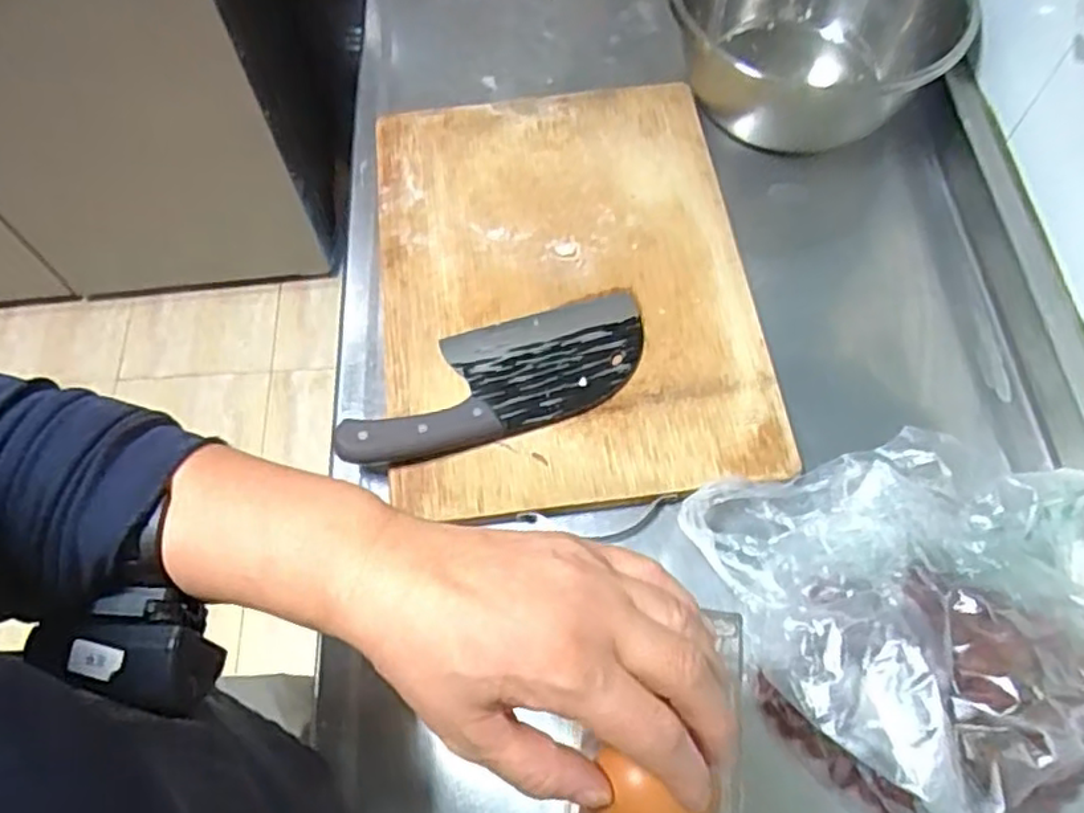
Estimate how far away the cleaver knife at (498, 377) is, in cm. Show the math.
Edge pixels: (333, 431), (644, 340)
Physical size parallel to the image plane ~ 23.9 cm
Size in the image = sqrt((644 - 333)**2 + (431 - 340)**2) = 324 px
Focal length ~ 780 px
Distance = focal length * physical size / size in the image = 780 * 23.9 / 324 = 57.5 cm
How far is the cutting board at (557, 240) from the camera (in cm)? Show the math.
Edge pixels: (587, 91), (587, 506)
Physical size parallel to the image plane ~ 33.8 cm
Size in the image = 506 - 91 = 415 px
Distance = focal length * physical size / size in the image = 780 * 33.8 / 415 = 63.5 cm
